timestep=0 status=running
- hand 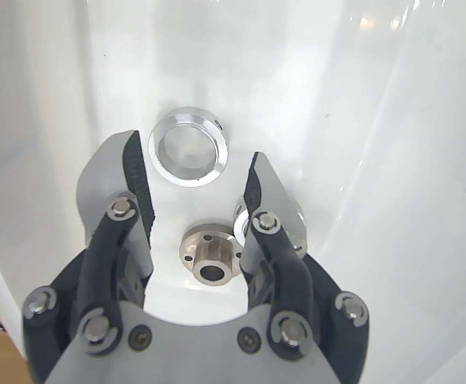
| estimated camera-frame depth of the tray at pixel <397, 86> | 0.144 m |
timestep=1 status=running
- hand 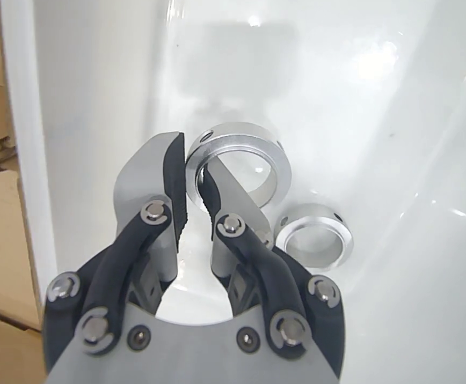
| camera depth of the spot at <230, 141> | 0.117 m |
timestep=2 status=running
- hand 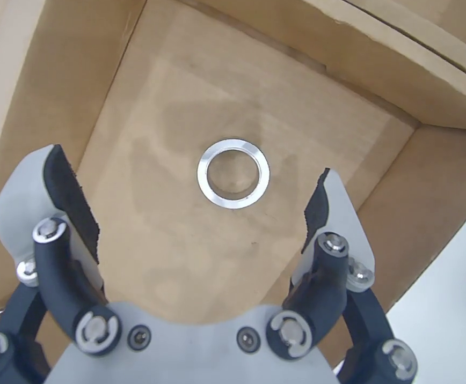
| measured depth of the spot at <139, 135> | 0.184 m |
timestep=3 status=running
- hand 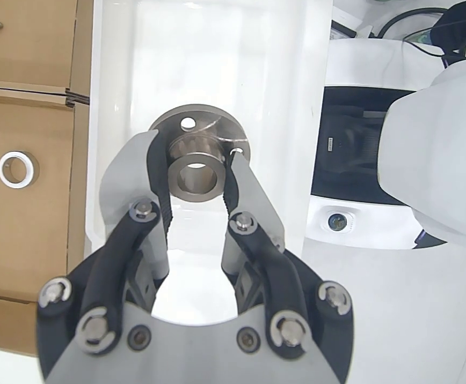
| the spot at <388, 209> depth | 0.754 m |
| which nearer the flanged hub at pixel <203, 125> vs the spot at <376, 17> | the flanged hub at pixel <203, 125> |
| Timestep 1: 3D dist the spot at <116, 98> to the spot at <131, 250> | 0.115 m |
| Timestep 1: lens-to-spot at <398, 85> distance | 0.143 m |
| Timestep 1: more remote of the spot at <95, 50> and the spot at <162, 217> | the spot at <95, 50> |
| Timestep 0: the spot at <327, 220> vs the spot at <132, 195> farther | the spot at <327, 220> |
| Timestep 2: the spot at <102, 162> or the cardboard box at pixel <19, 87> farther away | the spot at <102, 162> |
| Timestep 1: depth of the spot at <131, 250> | 0.079 m |
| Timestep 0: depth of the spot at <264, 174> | 0.120 m |
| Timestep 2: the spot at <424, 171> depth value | 0.159 m |
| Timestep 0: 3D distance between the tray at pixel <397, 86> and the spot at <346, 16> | 0.048 m |
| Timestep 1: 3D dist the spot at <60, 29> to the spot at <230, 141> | 0.120 m |
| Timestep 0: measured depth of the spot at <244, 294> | 0.249 m |
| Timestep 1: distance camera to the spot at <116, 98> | 0.151 m |
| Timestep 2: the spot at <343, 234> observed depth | 0.094 m |
